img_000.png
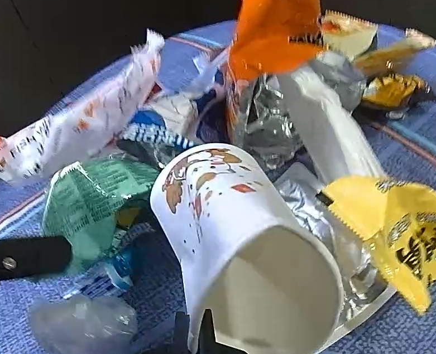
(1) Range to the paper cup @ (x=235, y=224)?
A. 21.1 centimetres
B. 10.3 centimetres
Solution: B
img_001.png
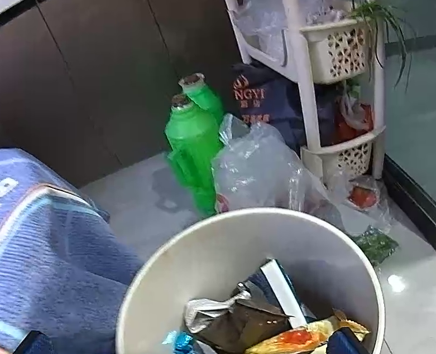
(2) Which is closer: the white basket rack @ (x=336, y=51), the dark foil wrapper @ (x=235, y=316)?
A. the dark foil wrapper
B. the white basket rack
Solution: A
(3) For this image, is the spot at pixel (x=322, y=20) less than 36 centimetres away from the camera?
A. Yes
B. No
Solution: B
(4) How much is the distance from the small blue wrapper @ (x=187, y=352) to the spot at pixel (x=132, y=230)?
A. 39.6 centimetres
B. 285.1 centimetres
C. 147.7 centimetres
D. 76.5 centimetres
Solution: D
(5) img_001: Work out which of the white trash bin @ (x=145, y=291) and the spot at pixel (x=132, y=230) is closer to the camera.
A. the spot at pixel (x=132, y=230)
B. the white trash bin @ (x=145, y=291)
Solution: B
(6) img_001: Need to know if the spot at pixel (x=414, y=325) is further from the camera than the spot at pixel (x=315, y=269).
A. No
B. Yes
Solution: B
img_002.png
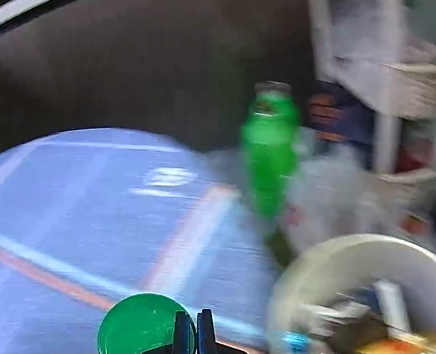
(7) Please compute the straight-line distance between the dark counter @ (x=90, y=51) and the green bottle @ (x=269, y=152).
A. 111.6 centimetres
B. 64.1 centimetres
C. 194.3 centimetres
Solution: B
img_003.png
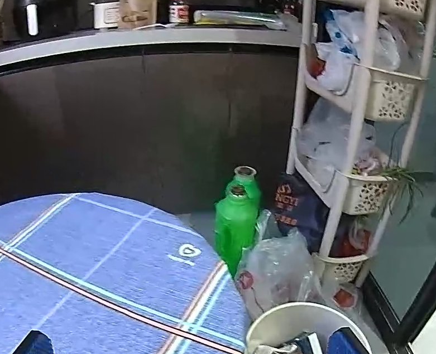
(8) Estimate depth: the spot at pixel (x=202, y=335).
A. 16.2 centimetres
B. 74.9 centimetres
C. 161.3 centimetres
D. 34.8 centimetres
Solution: D
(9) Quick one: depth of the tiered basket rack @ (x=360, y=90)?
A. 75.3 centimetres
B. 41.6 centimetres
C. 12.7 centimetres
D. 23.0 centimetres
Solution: A
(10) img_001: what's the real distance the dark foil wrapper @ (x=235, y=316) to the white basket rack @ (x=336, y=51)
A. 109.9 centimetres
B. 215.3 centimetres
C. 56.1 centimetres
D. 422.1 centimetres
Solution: C
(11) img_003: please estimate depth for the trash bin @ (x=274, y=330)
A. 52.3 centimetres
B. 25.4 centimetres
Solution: A
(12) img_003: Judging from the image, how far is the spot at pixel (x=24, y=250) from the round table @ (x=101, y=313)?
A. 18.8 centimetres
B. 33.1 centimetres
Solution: A
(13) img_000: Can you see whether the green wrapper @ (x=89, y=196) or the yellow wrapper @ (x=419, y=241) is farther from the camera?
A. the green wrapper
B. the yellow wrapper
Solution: A
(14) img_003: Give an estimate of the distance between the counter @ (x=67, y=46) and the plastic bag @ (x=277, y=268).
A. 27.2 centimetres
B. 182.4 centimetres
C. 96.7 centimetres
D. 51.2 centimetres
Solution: C
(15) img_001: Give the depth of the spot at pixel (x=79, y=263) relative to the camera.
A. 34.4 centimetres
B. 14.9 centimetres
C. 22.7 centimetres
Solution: C
